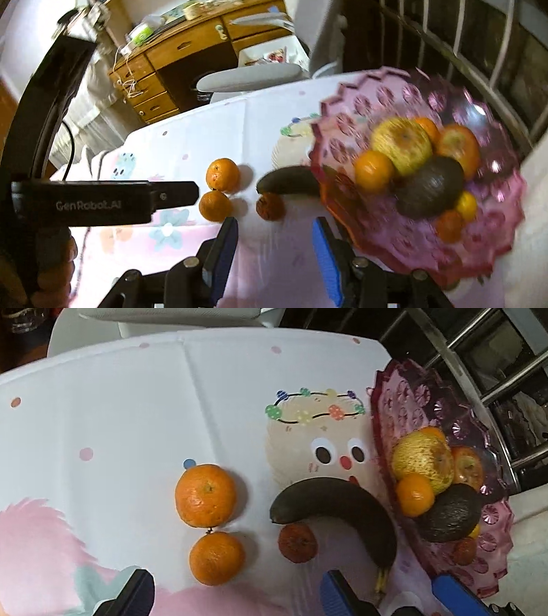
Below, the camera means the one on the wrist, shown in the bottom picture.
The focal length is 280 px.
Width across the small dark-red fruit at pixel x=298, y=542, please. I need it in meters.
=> The small dark-red fruit at pixel x=298, y=542: about 0.029 m.
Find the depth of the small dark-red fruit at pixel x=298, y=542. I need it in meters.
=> Close to 0.202 m.
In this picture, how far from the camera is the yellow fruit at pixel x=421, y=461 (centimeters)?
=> Its depth is about 21.7 cm.
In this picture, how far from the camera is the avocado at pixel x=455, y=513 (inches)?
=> The camera is 8.2 in from the avocado at pixel x=455, y=513.
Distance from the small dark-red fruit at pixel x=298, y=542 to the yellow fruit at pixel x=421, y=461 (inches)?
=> It comes to 5.8 in.
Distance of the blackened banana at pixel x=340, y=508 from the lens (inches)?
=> Depth: 8.7 in.
